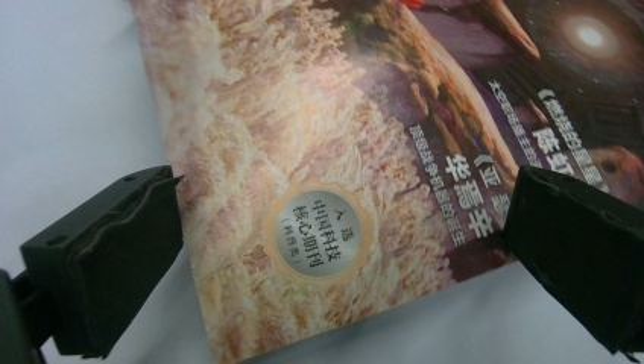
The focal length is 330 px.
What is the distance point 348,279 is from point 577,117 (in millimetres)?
88

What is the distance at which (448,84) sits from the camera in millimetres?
103

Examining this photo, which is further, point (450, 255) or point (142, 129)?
point (142, 129)

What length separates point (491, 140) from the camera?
9.8 centimetres

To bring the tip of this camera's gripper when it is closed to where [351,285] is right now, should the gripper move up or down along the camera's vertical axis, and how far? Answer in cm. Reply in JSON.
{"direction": "down", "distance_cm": 2.5}

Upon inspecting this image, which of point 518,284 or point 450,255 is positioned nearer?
point 450,255

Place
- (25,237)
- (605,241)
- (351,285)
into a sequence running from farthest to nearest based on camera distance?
(25,237) → (351,285) → (605,241)

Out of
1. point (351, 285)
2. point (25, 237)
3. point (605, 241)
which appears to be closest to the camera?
point (605, 241)

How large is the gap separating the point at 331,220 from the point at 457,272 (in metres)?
0.036

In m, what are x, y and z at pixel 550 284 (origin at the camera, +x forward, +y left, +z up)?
(0.075, -0.053, -0.024)

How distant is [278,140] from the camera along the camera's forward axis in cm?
9.4

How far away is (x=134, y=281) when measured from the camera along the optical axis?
68 millimetres

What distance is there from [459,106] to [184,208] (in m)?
0.086

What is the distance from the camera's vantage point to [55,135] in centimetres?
11.9

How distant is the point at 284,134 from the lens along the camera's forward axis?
9.5 cm

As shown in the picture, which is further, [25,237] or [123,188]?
[25,237]

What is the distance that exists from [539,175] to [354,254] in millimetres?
49

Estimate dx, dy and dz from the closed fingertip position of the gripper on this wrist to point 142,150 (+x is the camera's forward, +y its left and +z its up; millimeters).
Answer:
(9, 76, 13)

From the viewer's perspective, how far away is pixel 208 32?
0.104 metres

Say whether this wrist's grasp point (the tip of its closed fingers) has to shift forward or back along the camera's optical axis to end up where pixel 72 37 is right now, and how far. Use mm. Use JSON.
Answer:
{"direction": "forward", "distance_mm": 23}

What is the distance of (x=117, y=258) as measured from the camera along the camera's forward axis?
63 millimetres

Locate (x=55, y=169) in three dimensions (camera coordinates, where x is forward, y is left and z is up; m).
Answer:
(0.115, 0.093, 0.004)

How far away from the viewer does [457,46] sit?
108 millimetres

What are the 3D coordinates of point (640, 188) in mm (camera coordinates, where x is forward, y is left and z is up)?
(96, -94, -2)

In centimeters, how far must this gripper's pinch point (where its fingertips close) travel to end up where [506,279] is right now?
6.8

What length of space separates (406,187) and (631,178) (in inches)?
2.70

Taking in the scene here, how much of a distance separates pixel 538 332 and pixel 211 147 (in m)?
0.127
